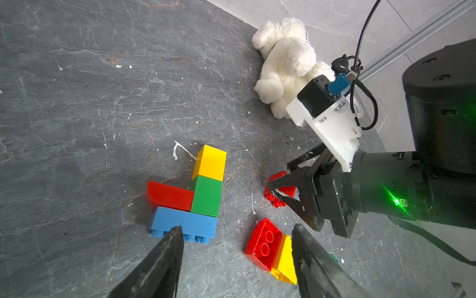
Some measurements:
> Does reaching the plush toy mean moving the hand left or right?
Right
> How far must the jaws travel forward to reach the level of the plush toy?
10 inches
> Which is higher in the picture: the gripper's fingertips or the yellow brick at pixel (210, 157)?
The yellow brick at pixel (210, 157)
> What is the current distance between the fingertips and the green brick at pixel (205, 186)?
4 inches
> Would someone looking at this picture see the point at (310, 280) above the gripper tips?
No
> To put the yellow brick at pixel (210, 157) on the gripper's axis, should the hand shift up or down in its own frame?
Down
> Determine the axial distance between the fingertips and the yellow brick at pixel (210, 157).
5 inches
